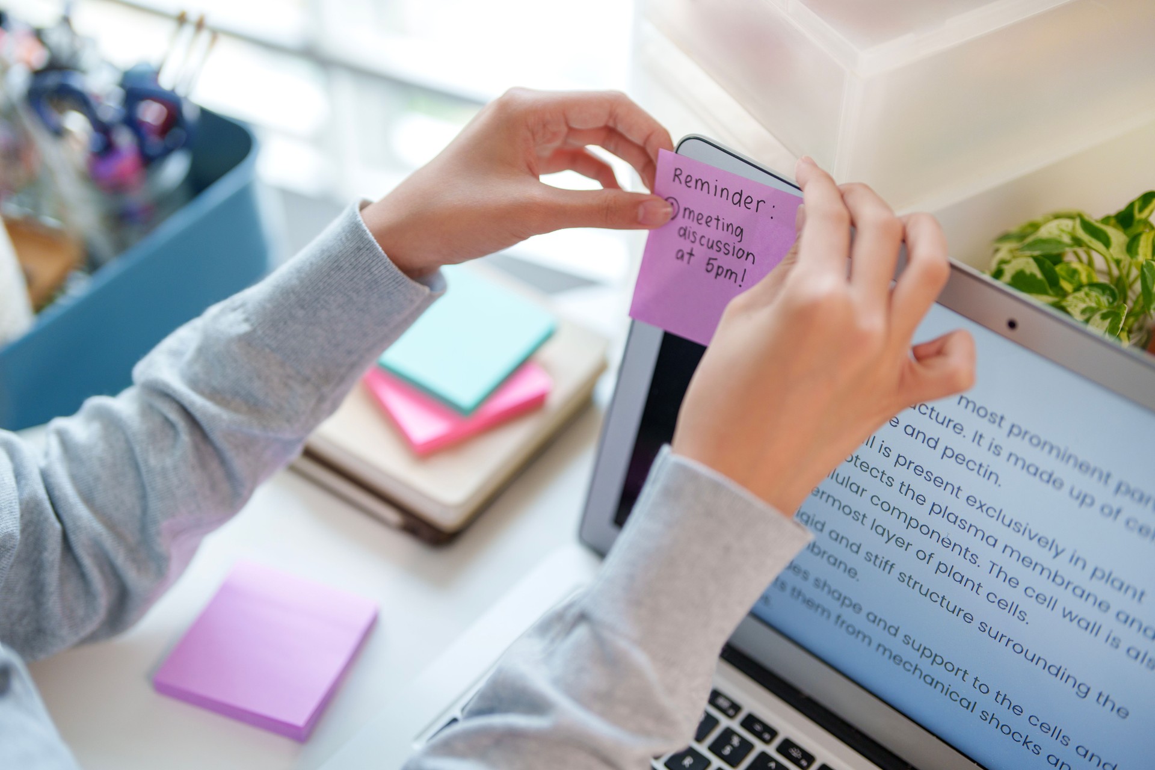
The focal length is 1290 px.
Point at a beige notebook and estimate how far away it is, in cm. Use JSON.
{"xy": [458, 469], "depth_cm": 64.8}
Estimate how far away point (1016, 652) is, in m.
0.479
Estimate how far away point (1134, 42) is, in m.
0.500
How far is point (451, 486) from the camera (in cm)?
63.8
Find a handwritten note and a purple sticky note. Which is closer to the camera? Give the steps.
Handwritten note: pixel (708, 245), depth ≈ 49.1 cm
Purple sticky note: pixel (268, 650), depth ≈ 58.4 cm
Compare the depths: 49.1 < 58.4
Answer: handwritten note
